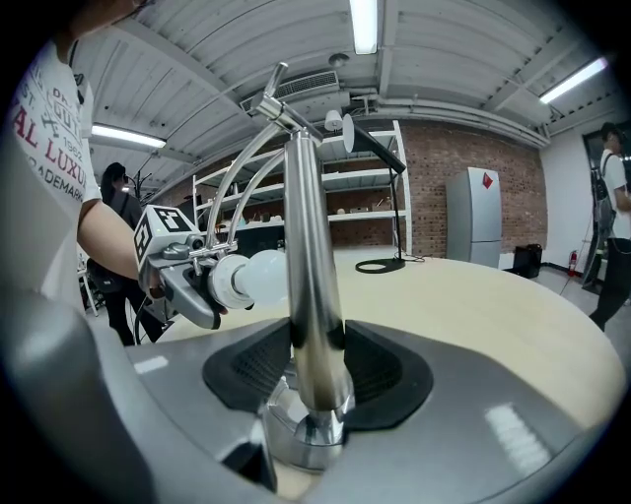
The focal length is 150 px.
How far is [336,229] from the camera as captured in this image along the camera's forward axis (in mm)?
2081

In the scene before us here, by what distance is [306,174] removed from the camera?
9.1 cm

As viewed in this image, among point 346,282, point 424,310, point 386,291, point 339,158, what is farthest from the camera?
point 339,158

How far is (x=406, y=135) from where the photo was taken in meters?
1.59

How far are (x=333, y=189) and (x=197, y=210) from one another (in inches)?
83.33

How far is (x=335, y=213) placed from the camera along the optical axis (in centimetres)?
201.9

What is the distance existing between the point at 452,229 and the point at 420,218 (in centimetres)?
45.0

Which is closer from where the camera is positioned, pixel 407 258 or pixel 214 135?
pixel 407 258

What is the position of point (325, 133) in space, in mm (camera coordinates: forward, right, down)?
(1845, 96, -1698)

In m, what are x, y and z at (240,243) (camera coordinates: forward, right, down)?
(1.418, -0.813, -0.058)

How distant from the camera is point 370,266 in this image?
0.59 m

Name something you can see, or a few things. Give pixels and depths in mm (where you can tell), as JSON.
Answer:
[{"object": "white bulb", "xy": [250, 276]}, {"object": "upright chrome stem", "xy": [310, 286], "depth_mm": 90}]

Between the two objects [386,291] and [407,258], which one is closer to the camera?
[386,291]

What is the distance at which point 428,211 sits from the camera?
171.0 centimetres

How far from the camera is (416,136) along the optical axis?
1.56 meters

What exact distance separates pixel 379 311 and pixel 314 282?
0.824 ft

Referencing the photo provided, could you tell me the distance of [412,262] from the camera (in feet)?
1.90

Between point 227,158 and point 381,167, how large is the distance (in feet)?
8.82
